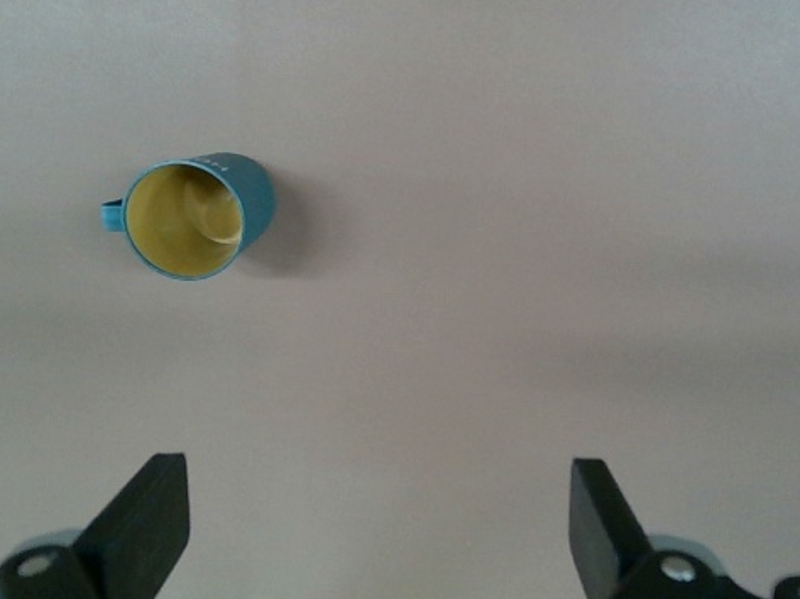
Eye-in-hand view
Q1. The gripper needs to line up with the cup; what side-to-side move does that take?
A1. left by 7.0 inches

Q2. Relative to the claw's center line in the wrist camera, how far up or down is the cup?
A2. up by 1.3 inches

